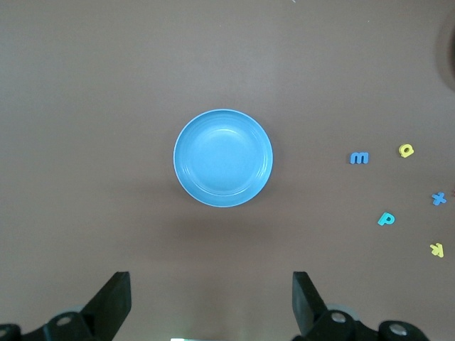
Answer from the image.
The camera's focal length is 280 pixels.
(1) Depth of the blue plate at (223, 155) from the viewer (m)? A rough figure will do.
Solution: 0.56m or so.
(2) Tell me if the tool tip is pointed at the blue plate at (223, 155) with no more than 0.03m of miss.
Solution: No.
